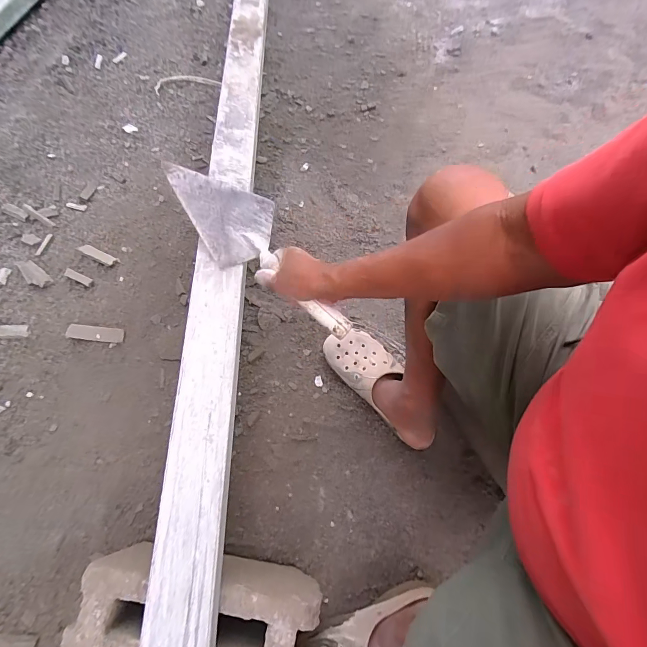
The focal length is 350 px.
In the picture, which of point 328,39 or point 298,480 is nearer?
point 298,480

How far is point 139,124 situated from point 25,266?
1.739 ft

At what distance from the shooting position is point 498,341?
0.439 metres

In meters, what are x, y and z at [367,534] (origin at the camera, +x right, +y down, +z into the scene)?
(0.081, 0.387, 0.646)

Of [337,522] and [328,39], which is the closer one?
[337,522]

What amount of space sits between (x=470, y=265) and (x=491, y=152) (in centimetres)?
83.0

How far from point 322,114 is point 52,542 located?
1200 millimetres

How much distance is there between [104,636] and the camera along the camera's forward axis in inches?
16.88

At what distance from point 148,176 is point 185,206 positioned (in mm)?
523

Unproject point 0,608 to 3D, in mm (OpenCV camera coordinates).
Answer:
(-513, 453, 561)

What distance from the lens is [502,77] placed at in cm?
106.8

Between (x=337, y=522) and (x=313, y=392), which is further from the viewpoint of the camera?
(x=313, y=392)

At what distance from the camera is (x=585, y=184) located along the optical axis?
24.5 cm

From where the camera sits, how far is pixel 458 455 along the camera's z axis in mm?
698

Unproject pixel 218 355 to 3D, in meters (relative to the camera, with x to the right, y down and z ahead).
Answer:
(-0.154, 0.047, 0.521)

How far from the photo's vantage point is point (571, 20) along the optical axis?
1172 mm

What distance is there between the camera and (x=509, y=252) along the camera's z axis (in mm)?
329

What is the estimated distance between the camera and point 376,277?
16.23 inches

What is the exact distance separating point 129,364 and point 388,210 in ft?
2.334

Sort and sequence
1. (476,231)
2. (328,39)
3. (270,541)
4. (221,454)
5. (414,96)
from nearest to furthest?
(476,231) < (221,454) < (270,541) < (414,96) < (328,39)

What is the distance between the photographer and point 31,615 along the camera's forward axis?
0.568 metres

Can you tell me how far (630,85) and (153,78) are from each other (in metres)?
1.464

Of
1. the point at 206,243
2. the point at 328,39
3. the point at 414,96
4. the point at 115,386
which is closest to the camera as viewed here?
the point at 206,243
